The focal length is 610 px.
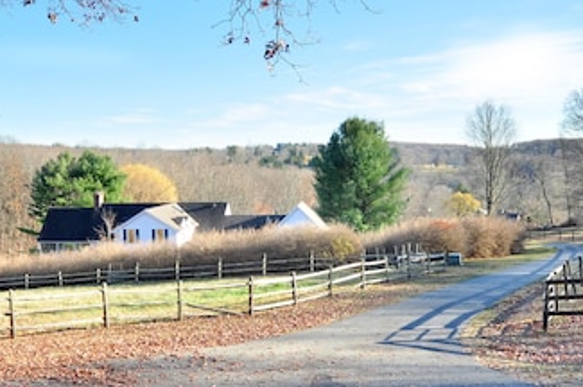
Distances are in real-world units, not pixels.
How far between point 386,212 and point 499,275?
730 inches

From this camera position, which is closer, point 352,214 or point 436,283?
point 436,283

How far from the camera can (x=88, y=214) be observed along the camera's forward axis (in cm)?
5164

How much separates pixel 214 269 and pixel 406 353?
23670 mm

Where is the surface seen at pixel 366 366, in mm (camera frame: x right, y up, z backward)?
(1476, -3448, -11927)

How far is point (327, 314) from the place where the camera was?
63.7 feet

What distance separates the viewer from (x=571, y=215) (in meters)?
80.3

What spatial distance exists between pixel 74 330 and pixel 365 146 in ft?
110

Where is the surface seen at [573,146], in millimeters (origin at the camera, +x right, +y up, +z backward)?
(25536, 4156, -57918)

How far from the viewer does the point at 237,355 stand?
1331 centimetres

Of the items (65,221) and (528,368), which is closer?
(528,368)

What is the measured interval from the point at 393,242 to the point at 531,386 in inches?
1133

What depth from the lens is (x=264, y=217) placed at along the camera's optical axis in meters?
57.6

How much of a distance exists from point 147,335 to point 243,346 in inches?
121

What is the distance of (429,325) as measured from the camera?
16724 millimetres

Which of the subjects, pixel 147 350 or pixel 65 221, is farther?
pixel 65 221

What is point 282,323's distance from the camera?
17.9 m

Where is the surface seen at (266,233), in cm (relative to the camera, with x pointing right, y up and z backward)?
(-160, -254, -3715)

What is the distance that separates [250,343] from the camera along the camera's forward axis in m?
14.9

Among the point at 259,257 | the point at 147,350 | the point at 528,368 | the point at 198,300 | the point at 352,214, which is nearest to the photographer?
the point at 528,368

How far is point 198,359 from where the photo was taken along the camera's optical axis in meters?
12.9

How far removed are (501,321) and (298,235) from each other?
19964mm

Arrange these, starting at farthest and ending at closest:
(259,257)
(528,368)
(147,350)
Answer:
(259,257) → (147,350) → (528,368)
